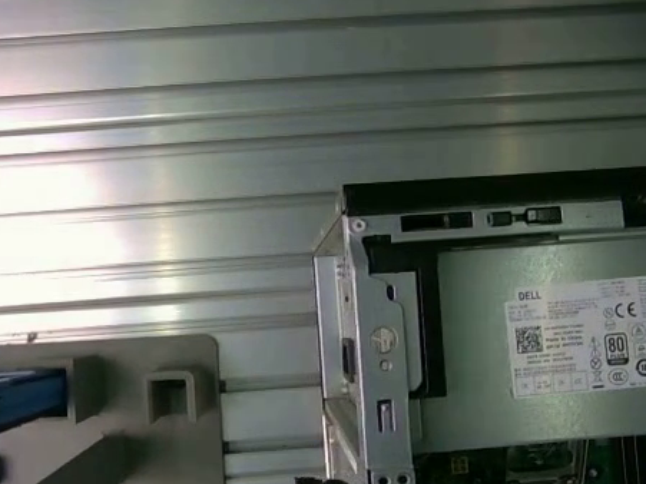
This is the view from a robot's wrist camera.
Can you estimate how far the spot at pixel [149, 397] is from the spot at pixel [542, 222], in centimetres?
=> The distance is about 22.7 centimetres.
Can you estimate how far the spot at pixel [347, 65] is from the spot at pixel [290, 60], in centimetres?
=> The distance is about 3.9 centimetres.
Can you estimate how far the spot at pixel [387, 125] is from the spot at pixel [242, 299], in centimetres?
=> The distance is about 15.3 centimetres.
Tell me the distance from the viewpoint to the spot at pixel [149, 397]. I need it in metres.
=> About 0.314 metres from the camera.
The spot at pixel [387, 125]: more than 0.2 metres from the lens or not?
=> yes
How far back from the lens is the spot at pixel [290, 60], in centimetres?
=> It's about 39.3 centimetres away.
